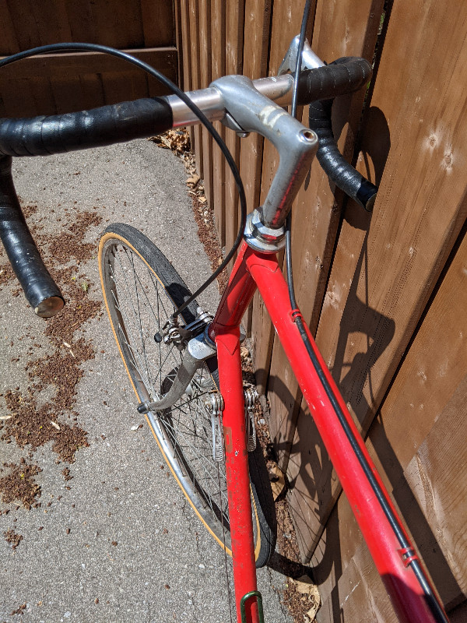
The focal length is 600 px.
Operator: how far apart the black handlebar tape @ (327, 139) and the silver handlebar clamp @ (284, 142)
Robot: Around 13.1cm.
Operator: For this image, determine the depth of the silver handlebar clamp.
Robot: 46.7cm, roughly.
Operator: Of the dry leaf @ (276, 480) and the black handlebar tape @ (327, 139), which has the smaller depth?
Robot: The black handlebar tape is closer.
